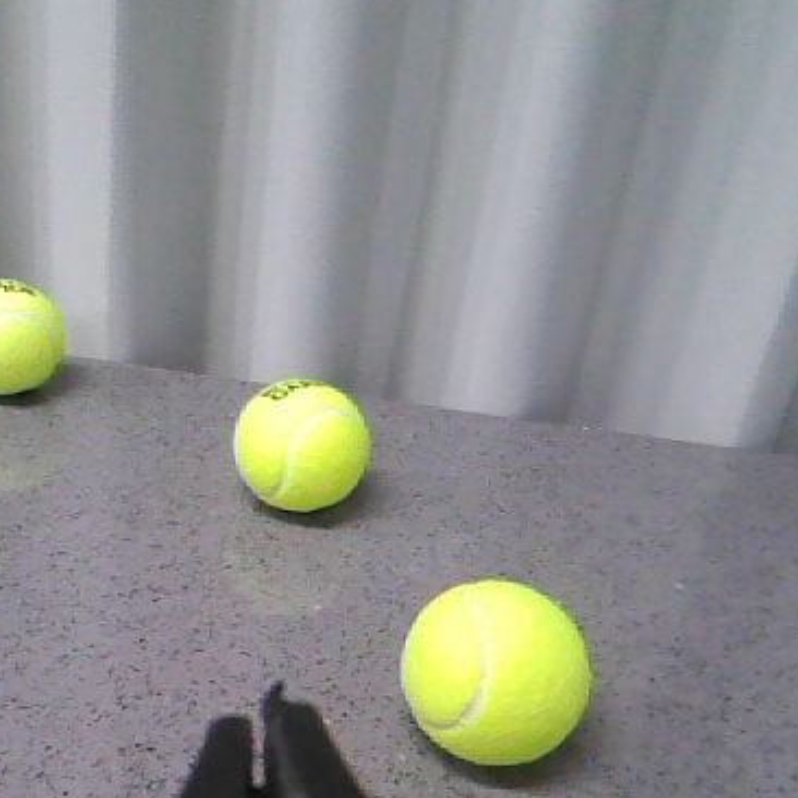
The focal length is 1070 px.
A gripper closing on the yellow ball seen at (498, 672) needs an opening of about 2.6 in.
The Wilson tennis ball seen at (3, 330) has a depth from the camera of 23.6 in.
